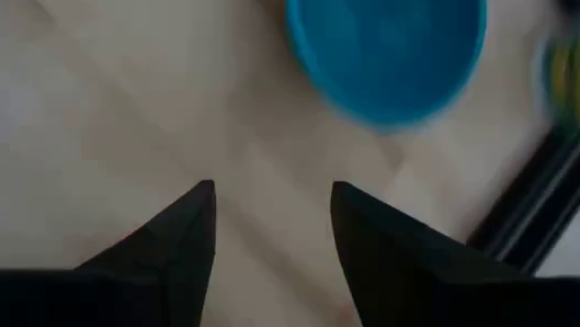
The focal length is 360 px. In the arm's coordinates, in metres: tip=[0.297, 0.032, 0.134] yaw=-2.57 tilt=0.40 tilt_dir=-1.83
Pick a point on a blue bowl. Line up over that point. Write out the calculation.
Blue bowl: at (386, 24)
Spot straight below the gripper: (193, 137)
Error right in the image ≈ 0.148 m
Error up in the image ≈ 0.084 m
Image right, in the arm's axes = (cos(yaw), sin(yaw)) = (cos(-2.57), sin(-2.57)) = (-0.841, -0.541)
Image up, in the arm's axes = (-sin(yaw), cos(yaw)) = (0.541, -0.841)
Move = error right × image right + error up × image up = 0.148 × (-0.841, -0.541) + 0.084 × (0.541, -0.841) = (-0.079, -0.151) m
New position = tip + move = (0.297, 0.032) + (-0.079, -0.151) = (0.218, -0.119) m
Length of the move = √((-0.079)² + (-0.151)²) = 0.170 m
Lined up before moving (within 0.02 m)? 0.170 ≥ 0.02, so no
